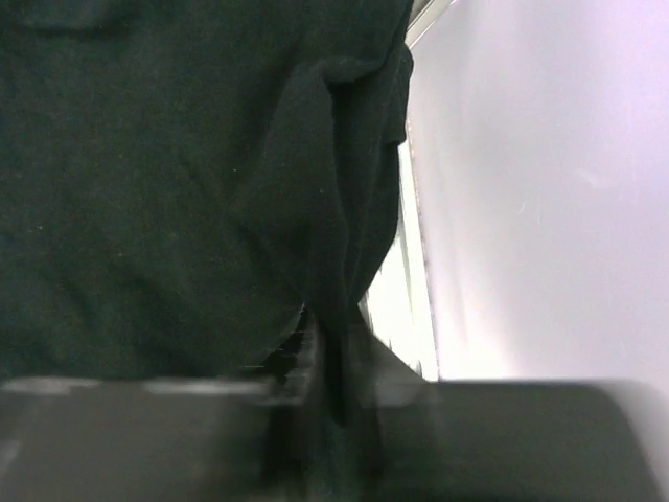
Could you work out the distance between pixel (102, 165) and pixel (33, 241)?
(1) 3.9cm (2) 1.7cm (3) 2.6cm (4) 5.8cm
(1)

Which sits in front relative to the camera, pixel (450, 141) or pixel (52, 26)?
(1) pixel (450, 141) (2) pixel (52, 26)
(2)

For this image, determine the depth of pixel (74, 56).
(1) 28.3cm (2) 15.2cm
(2)

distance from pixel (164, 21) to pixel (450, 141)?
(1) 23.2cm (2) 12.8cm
(2)

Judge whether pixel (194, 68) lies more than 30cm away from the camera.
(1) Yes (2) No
(2)

